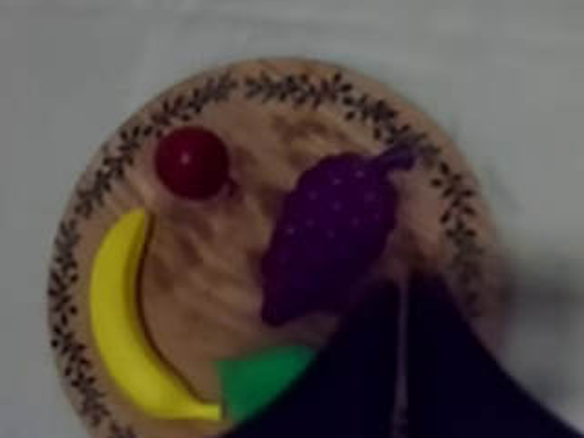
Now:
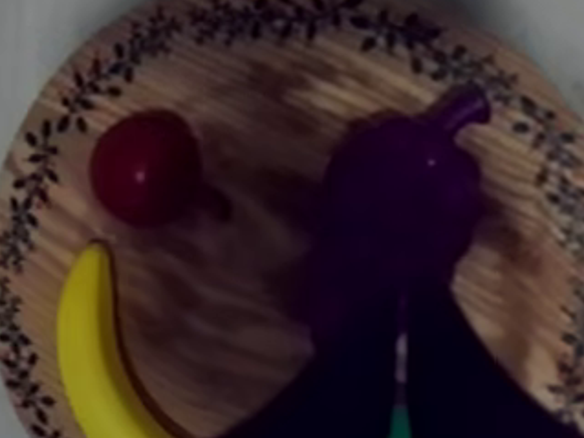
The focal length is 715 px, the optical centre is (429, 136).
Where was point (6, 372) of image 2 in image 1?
[51, 284]
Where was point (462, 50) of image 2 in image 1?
[407, 127]
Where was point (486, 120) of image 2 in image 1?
[408, 167]
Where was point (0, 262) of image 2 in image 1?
[76, 209]
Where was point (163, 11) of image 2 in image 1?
[230, 74]
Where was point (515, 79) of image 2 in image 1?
[438, 150]
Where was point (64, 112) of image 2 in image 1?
[150, 124]
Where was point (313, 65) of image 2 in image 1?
[313, 124]
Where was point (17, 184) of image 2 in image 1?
[105, 161]
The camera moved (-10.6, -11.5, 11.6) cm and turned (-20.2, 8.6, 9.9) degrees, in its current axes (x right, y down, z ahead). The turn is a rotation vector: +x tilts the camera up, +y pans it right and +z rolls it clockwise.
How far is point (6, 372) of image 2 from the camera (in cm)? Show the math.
Match in image 1: (51, 284)
Lens distortion: too large to triangulate
Estimated depth ≈ 29.4 cm
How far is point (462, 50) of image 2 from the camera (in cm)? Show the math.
Match in image 1: (407, 127)
Lens distortion: small
Corrected for the turn = (407, 127) rotated by (20.2, -8.6, -9.9) degrees = (268, -125)
Parallax in x = 268 − 462 = -194 px
Pixels from centre = 268 − 429 = -161 px
Depth = (focal length × move right − pixels from centre × move ahead) / parallax = (715 × (-10.6) − (-161) × 11.6) / (-194) = (-7579 − (-1867.6)) / (-194) = -5711.4 / (-194) = 29.4 cm
